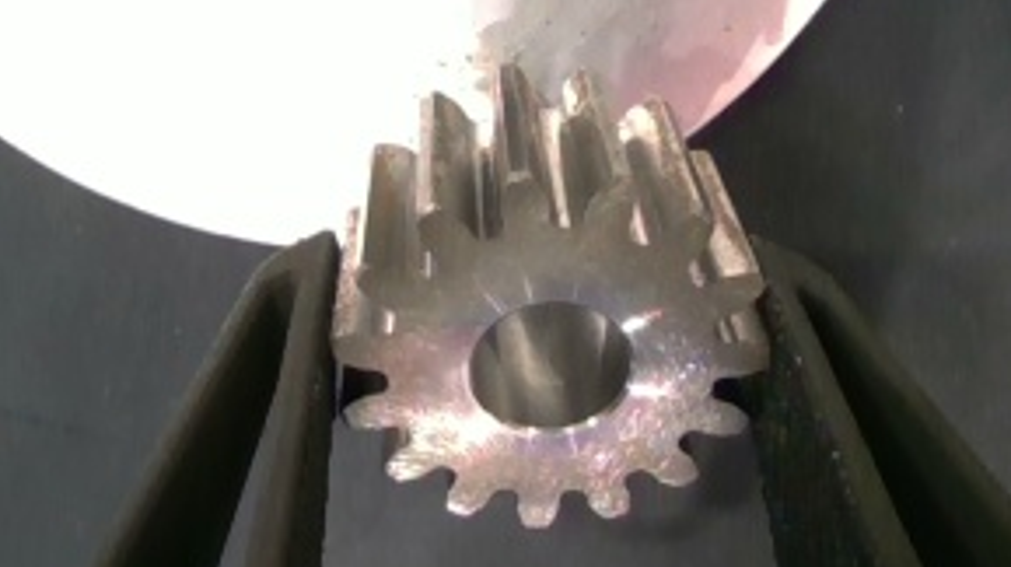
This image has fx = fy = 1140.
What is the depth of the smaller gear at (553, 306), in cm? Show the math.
Physical size ≈ 4.6 cm
Opposite edges: (521, 521), (588, 85)
Size in pixels = √((588 − 521)² + (521 − 85)²) = 441 px
Depth = focal length × physical size / size in pixels = 1140 × 4.6 / 441 = 11.9 cm
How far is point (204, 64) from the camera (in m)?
0.148
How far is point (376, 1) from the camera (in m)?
0.144
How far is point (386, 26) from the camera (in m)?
0.145
